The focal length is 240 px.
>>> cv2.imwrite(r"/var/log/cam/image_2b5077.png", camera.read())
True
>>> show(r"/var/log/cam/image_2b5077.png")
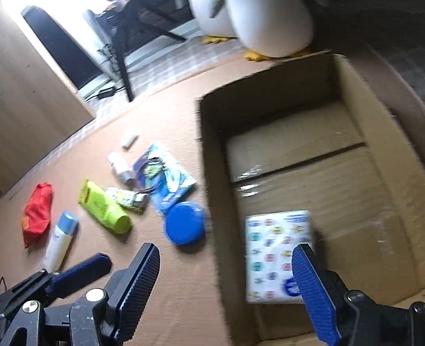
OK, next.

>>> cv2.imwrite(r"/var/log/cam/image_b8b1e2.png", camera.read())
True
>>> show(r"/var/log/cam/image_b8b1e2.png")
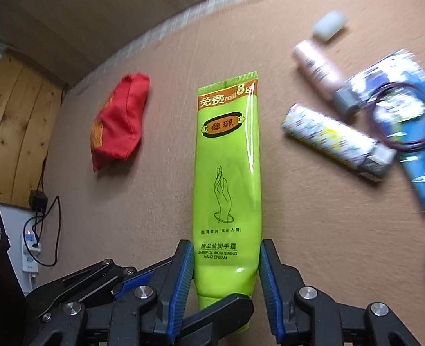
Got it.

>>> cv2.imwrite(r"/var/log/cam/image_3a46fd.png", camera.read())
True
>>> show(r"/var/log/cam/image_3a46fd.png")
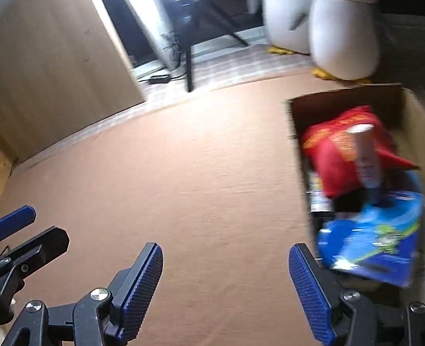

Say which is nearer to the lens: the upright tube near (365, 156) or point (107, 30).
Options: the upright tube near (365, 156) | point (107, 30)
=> the upright tube near (365, 156)
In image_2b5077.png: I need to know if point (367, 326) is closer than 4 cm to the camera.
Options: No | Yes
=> No
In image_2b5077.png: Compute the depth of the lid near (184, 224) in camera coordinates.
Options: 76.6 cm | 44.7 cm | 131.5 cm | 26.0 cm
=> 26.0 cm
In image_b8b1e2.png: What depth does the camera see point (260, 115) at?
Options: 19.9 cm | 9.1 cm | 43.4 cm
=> 19.9 cm
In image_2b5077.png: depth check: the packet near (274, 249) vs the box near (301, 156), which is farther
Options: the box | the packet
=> the box
